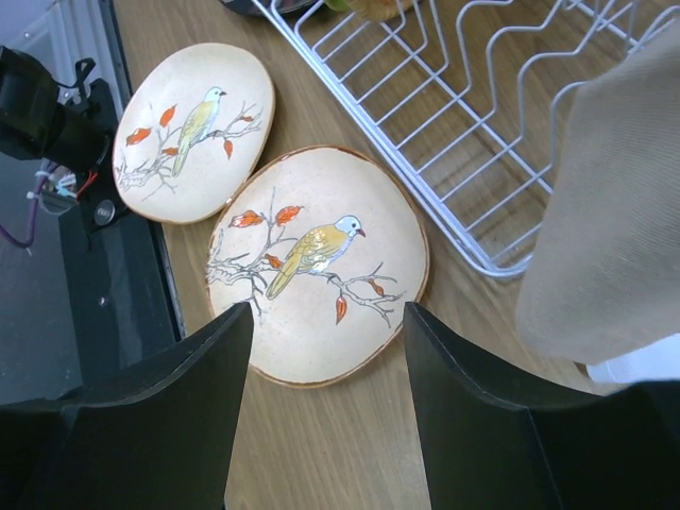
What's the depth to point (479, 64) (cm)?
~34.9cm

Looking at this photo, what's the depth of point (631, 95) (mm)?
~100mm

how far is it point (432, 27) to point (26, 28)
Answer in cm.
~62.6cm

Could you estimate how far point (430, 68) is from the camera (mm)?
~362mm

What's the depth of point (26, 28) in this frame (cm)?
~62.1cm

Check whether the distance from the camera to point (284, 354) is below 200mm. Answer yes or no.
no

